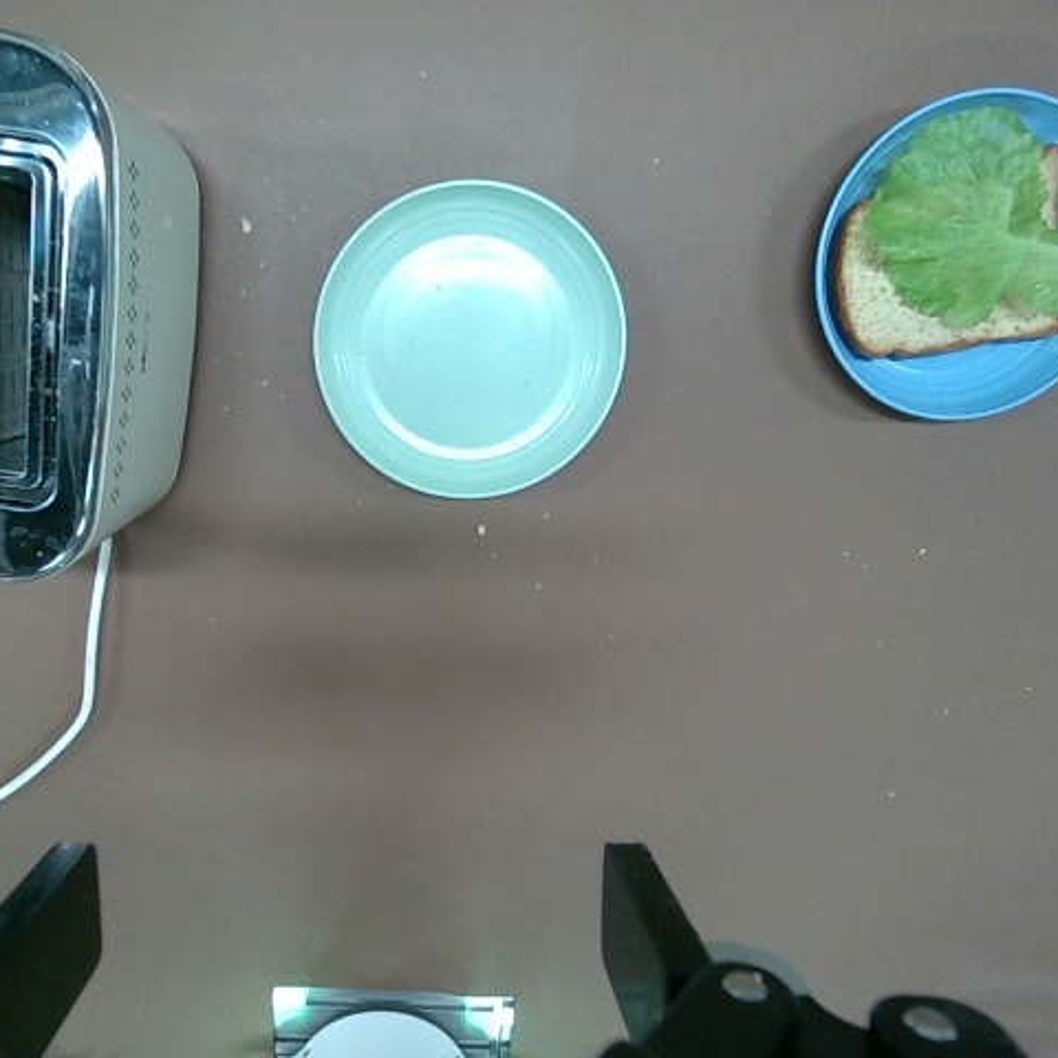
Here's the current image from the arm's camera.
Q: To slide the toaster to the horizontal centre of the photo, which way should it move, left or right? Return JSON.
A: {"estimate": "right"}
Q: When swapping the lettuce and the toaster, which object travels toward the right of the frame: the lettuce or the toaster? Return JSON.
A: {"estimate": "the toaster"}
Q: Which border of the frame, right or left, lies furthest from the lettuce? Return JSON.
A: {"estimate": "left"}
